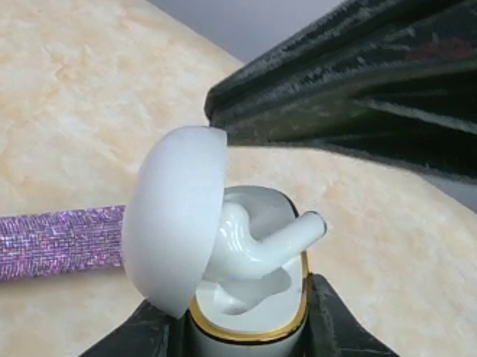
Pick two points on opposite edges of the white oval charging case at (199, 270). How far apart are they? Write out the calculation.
Physical size ≈ 3.4 cm
Endpoints: (124, 257), (307, 289)
Size in pixels = √((307 − 124)² + (289 − 257)²) = 186 px
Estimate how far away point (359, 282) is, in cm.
55.8
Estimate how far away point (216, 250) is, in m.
0.111
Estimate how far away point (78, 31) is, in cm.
64.4
